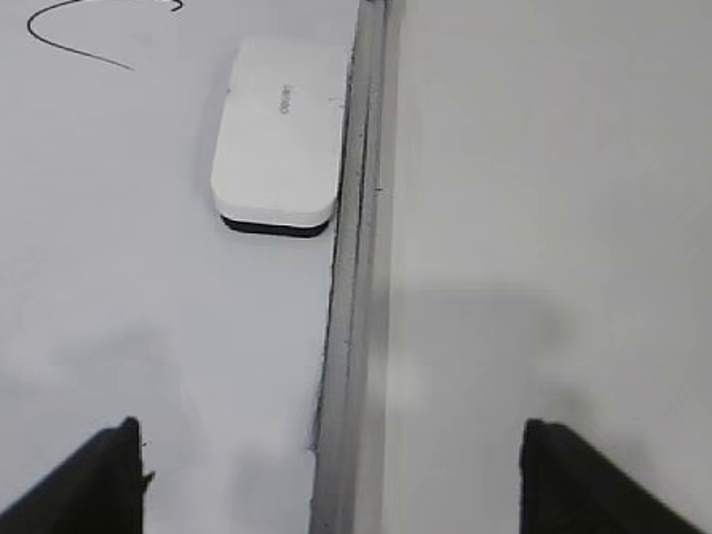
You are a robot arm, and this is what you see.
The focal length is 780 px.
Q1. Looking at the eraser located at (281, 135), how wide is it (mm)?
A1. It's about 61 mm across.

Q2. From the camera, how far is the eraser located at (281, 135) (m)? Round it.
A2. The depth is 0.38 m.

